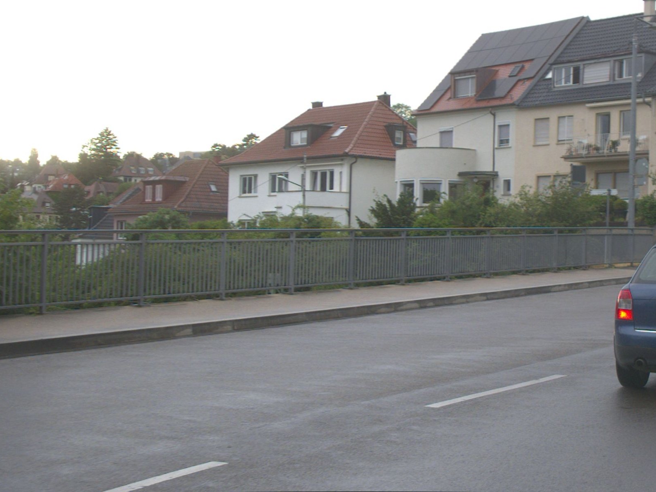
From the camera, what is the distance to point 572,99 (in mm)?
70584

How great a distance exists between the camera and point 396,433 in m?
10.0

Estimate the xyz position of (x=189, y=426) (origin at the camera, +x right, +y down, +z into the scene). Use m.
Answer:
(-1.02, 1.32, 10.37)

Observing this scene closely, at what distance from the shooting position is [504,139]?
74852mm

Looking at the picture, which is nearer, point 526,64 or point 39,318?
point 39,318

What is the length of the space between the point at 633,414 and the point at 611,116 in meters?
59.0

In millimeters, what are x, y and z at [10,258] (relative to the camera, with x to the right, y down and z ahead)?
(-4453, 173, 19793)

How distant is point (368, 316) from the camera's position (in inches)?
886

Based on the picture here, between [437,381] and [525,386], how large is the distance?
895 millimetres

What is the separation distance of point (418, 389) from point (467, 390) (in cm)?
45

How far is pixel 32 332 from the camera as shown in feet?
56.1

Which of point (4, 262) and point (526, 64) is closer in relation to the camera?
point (4, 262)

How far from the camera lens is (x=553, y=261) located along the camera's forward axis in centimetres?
3705

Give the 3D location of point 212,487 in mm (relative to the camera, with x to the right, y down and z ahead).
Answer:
(-649, 1349, 7908)

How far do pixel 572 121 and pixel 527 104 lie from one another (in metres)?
3.34

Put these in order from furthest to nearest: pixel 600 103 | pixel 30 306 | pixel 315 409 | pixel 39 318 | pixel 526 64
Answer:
pixel 526 64 → pixel 600 103 → pixel 30 306 → pixel 39 318 → pixel 315 409

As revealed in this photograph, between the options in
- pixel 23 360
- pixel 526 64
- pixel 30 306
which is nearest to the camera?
pixel 23 360

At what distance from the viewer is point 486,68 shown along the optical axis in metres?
77.0

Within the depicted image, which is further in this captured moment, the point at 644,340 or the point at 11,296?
the point at 11,296

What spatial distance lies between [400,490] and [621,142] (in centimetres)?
6039

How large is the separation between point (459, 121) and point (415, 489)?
70552 millimetres

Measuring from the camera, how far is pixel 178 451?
9.18 metres

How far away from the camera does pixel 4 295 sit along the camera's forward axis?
66.4 ft
